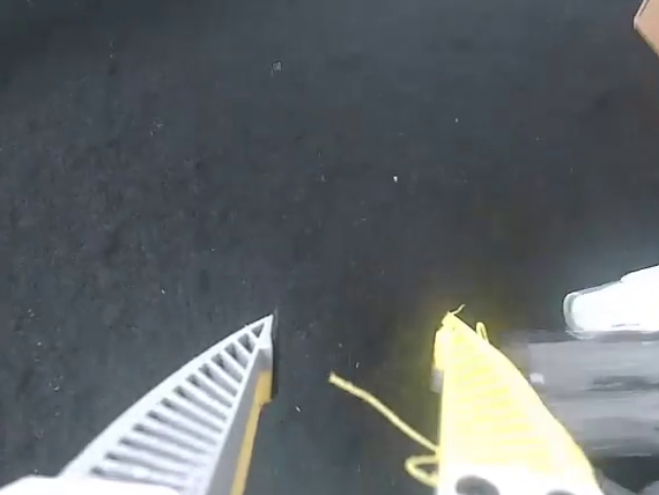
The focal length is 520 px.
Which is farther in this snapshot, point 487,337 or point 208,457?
point 487,337

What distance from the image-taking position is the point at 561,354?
200 millimetres

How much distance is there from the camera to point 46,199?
25.4 cm

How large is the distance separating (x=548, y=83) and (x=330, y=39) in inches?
4.67

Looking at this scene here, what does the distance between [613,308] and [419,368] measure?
0.078m

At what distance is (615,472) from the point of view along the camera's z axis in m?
0.187

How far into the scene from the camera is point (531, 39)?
283 millimetres

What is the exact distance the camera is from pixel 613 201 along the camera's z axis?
0.235 metres

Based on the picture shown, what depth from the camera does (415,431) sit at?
0.653 feet

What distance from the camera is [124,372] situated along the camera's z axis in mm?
216

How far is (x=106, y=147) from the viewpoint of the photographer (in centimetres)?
26.6

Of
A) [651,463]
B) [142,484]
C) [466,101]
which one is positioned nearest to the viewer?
[142,484]

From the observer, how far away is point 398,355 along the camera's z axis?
0.212 metres

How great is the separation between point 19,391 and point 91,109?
0.146 meters

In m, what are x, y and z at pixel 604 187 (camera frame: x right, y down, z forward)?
(0.124, -0.027, 0.239)

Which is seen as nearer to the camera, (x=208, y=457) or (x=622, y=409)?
(x=208, y=457)

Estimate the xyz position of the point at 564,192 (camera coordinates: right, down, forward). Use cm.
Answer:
(10.7, -2.5, 23.9)

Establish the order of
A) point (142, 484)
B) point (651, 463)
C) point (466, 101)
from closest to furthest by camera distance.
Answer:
1. point (142, 484)
2. point (651, 463)
3. point (466, 101)

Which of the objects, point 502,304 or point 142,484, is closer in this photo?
point 142,484

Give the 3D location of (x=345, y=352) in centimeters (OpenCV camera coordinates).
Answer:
(0.6, 4.2, 21.4)

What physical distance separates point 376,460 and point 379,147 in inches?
5.57

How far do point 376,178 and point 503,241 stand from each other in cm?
6.4

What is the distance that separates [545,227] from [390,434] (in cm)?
11.2
